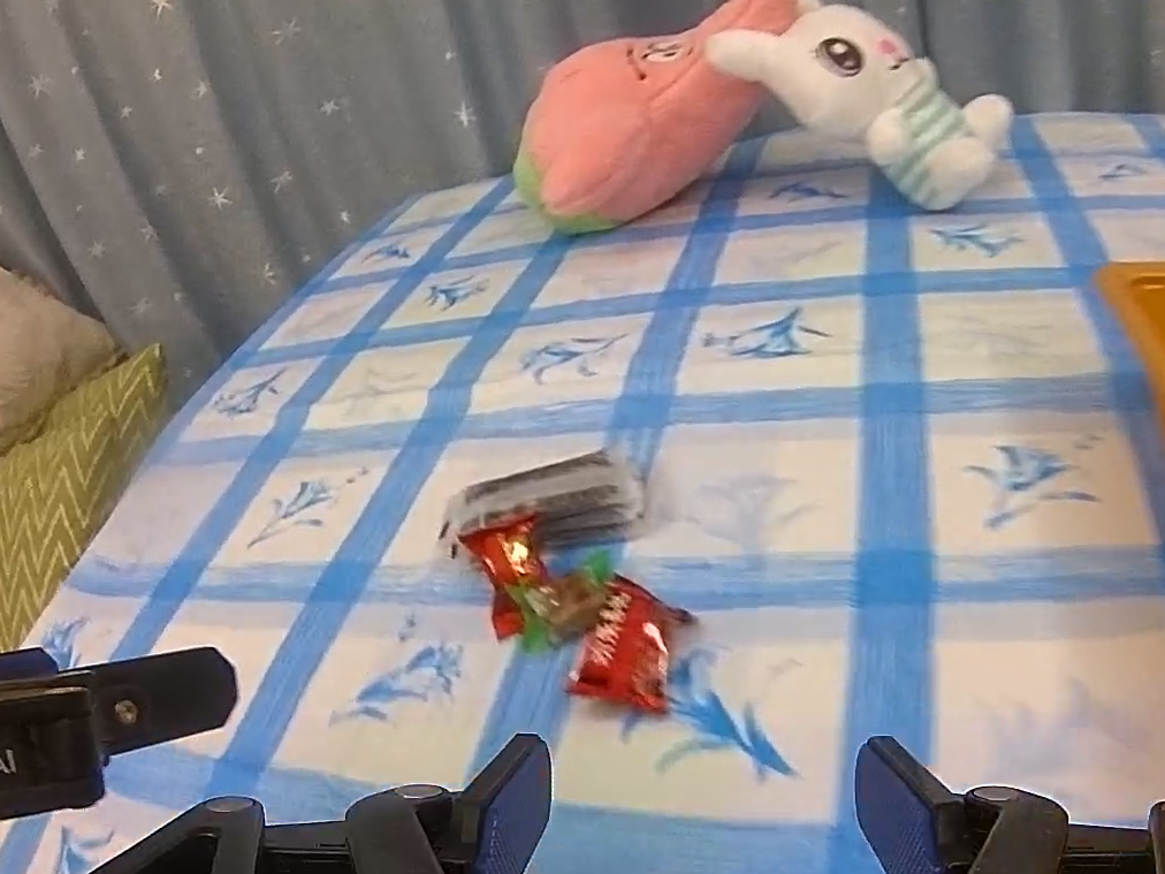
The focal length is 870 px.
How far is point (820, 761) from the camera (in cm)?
25.2
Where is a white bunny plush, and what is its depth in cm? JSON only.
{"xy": [840, 70], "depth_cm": 45.0}
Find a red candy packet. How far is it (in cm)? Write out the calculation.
Location: (623, 663)
Edge pixels: (616, 701), (646, 590)
Apparent span = sqrt((646 - 616)^2 + (701 - 590)^2) = 115 px
Actual span: about 4.0 cm
Depth = focal length * actual span / apparent span = 870 * 4.0 / 115 = 30.3 cm
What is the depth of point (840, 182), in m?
0.579
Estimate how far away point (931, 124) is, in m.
0.471
